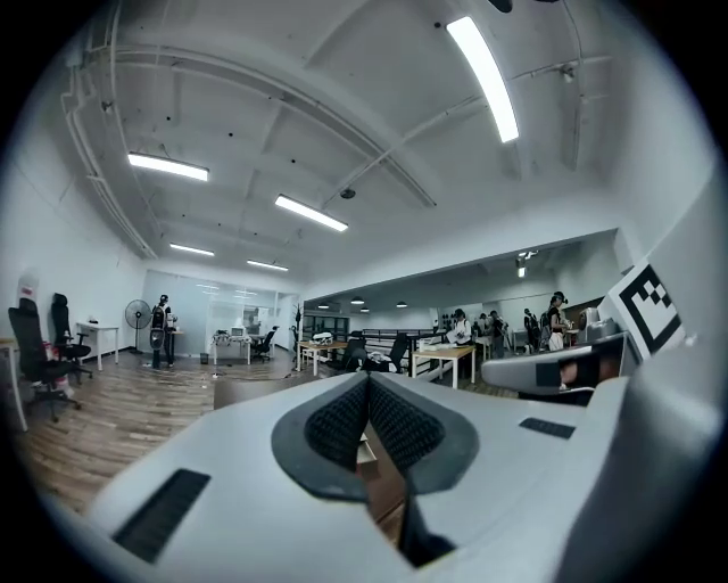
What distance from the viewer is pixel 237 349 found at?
13.264 ft

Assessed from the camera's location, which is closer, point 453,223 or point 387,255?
point 453,223

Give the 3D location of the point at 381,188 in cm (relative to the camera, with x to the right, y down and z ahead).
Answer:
(30.2, -175.9, 269.1)

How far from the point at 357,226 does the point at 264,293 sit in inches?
143.87

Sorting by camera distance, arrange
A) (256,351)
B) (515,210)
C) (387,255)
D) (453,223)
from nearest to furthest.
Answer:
(515,210) < (453,223) < (387,255) < (256,351)

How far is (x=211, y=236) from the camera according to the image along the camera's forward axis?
12.177 ft

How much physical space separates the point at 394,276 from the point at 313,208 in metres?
1.885

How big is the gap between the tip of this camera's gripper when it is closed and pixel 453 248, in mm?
2855

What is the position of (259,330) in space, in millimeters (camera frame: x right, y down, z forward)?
(-3238, 1258, 4784)

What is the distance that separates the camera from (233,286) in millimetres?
4424

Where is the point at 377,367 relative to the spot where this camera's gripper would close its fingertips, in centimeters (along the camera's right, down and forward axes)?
(20.0, 118.0, 249.5)

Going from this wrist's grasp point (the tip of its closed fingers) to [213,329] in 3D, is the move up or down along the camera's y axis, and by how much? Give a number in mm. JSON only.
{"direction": "down", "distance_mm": 1045}

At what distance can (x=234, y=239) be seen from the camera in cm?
402.1

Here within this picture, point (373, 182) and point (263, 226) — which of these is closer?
point (373, 182)

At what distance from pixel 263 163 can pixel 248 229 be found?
235.1 centimetres

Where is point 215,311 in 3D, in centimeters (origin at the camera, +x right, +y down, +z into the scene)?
(-421.2, 59.8, 395.4)

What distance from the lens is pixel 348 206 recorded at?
3.192 meters

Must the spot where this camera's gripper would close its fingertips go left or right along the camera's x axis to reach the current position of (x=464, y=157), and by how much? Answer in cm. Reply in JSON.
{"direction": "right", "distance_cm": 141.0}

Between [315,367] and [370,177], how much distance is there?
11.746ft

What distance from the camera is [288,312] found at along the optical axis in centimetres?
563.0

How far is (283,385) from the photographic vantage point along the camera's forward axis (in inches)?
41.02

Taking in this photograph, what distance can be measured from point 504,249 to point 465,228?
0.685 meters

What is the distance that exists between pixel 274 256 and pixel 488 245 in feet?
18.956

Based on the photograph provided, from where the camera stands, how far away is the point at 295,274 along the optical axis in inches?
227.44

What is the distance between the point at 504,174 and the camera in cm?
190.6

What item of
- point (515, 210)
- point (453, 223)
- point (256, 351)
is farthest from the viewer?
point (256, 351)

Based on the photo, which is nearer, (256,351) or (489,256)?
(489,256)
